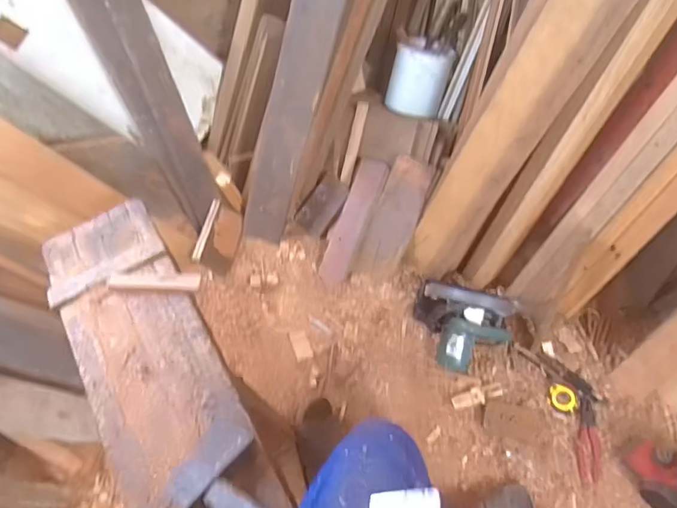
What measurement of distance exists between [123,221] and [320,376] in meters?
0.666

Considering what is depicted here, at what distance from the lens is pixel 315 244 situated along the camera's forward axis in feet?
4.852

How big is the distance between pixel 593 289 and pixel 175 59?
52.92 inches

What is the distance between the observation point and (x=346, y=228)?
4.615 ft

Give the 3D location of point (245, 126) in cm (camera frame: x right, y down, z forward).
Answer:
(-28.3, -38.5, 145.6)

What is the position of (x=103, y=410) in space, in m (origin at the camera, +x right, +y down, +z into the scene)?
(-0.332, 0.221, 0.681)

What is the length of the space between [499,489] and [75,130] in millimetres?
1369

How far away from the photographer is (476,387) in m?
1.249

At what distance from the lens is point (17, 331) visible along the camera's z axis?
41.25 inches

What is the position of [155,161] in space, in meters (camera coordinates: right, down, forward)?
(-0.506, -0.256, 1.332)

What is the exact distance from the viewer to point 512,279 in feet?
4.430

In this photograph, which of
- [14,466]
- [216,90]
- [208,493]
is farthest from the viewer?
[216,90]

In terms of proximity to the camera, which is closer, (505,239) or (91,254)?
(91,254)

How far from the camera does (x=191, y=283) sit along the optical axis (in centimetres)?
78.2

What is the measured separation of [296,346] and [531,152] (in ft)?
2.545

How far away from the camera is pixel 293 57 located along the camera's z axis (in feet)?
3.934

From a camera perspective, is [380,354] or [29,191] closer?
[29,191]

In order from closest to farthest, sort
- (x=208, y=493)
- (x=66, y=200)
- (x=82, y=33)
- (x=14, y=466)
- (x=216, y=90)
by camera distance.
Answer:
(x=208, y=493) → (x=14, y=466) → (x=66, y=200) → (x=82, y=33) → (x=216, y=90)

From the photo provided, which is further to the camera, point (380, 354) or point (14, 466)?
point (380, 354)

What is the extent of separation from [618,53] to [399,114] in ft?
2.007

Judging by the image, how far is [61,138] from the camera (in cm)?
123.8

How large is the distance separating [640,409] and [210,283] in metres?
1.180

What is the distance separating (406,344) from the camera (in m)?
1.345
